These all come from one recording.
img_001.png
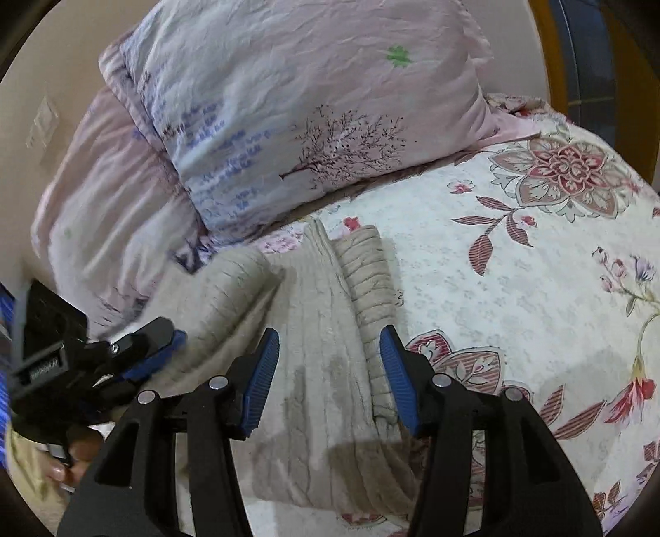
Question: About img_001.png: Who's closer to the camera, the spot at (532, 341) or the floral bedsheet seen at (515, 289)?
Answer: The spot at (532, 341)

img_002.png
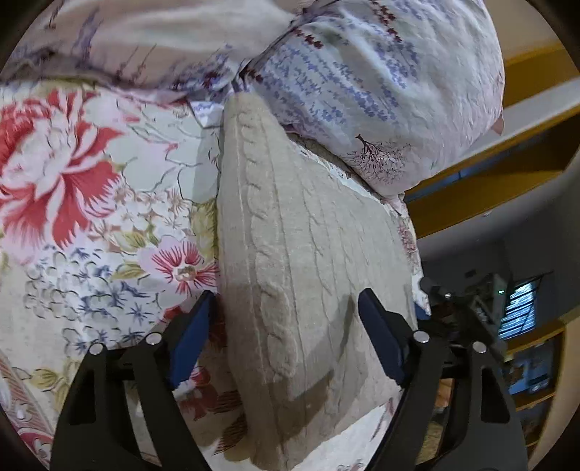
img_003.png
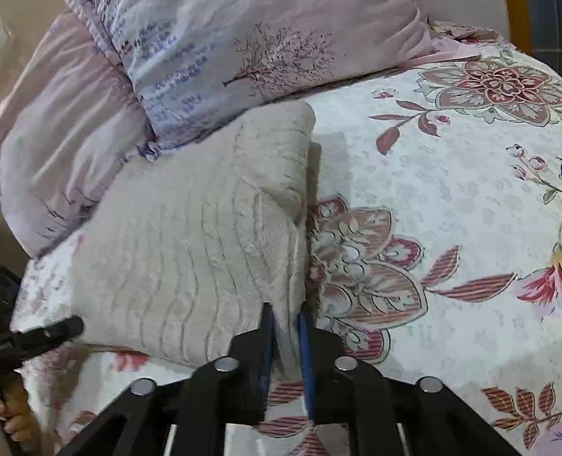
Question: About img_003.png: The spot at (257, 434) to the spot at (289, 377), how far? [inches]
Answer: 1.4 in

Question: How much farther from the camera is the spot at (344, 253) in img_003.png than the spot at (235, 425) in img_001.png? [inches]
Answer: 4.1 in

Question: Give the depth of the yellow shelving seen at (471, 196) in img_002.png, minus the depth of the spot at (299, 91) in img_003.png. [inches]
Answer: 33.1 in

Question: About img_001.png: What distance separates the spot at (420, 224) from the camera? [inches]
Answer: 8.4 in

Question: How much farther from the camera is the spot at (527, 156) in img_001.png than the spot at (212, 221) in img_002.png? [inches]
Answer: 2.5 in

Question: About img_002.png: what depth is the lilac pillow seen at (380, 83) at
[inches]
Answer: 7.2 in

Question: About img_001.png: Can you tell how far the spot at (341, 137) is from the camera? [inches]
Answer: 9.1 in

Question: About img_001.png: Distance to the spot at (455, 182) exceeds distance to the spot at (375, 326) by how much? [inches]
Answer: 2.8 in

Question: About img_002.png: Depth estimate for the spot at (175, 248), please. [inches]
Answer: 4.5 in

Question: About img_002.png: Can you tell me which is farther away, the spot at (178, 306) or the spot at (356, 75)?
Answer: The spot at (356, 75)

